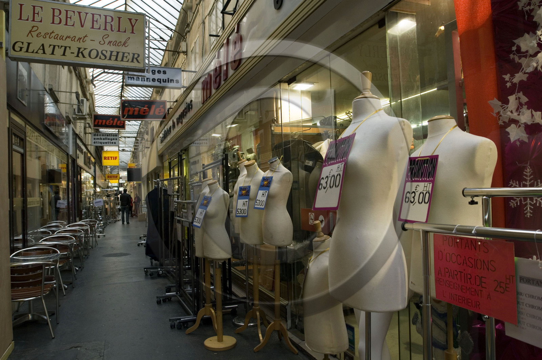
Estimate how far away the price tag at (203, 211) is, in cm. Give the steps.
Opposite edges: (208, 195), (195, 227)
Actual size: about 30.6 cm
Size in pixels = sqrt((208 - 195)^2 + (227 - 195)^2) = 35 px
Focal length: about 380 px
Distance from the camera = focal length * actual size / size in pixels = 380 * 30.6 / 35 = 332.2 cm
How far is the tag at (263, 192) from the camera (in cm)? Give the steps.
Opposite edges: (267, 176), (258, 209)
Actual size: about 31.6 cm
Size in pixels = sqrt((267 - 258)^2 + (209 - 176)^2) = 34 px
Distance from the camera = focal length * actual size / size in pixels = 380 * 31.6 / 34 = 353.2 cm
